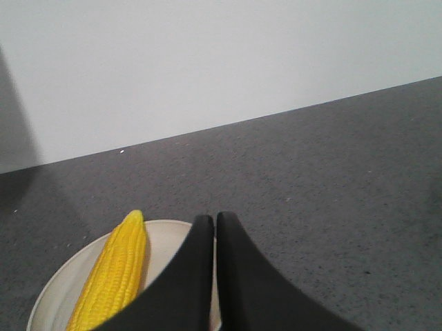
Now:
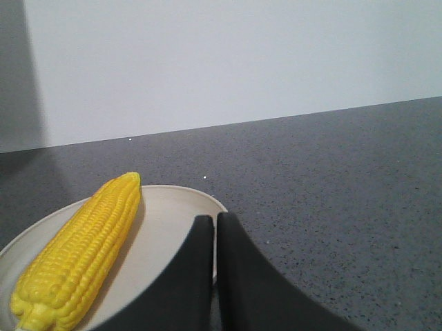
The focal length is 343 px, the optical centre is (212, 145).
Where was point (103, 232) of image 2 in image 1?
[122, 287]
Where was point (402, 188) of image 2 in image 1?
[373, 204]
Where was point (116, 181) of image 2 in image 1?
[122, 225]
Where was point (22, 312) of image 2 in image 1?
out of view
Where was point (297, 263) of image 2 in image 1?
hidden
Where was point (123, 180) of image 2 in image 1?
[128, 225]
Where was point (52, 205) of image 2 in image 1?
[63, 241]
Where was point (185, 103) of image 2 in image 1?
[170, 107]
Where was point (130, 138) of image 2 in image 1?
[121, 150]
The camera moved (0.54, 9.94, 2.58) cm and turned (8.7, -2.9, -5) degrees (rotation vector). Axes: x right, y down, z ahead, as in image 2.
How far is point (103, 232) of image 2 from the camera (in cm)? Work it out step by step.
In image 1: (122, 287)
Lens distortion: small
With the camera's turn undone = (122, 287) rotated by (-8.7, 2.9, 5) degrees = (119, 342)
Shift in y = 342 - 232 = 110 px
Pixels from centre = 342 - 145 = 197 px
Depth = (focal length × move down - pixels from centre × move ahead) / shift = (343 × 9.94 - 197 × 2.58) / 110 = (3409.42 - 508.26) / 110 = 2901.16 / 110 = 26.4 cm
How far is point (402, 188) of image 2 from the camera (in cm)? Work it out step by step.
In image 1: (373, 204)
Lens distortion: small
With the camera's turn undone = (373, 204) rotated by (-8.7, 2.9, 5) degrees = (394, 278)
Shift in y = 278 - 188 = 90 px
Pixels from centre = 278 - 145 = 133 px
Depth = (focal length × move down - pixels from centre × move ahead) / shift = (343 × 9.94 - 133 × 2.58) / 90 = (3409.42 - 343.14) / 90 = 3066.28 / 90 = 34.1 cm
